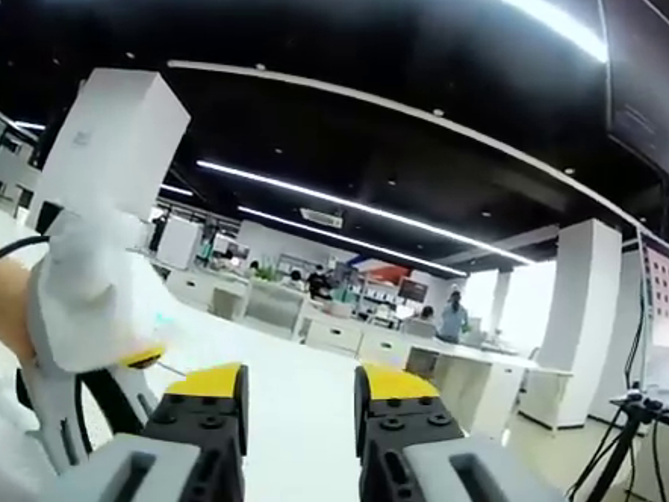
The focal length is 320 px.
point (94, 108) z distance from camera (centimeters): 243
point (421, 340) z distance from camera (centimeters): 306
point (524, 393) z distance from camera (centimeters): 336
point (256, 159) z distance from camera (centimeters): 438
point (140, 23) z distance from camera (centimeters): 198
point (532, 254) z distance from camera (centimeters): 493
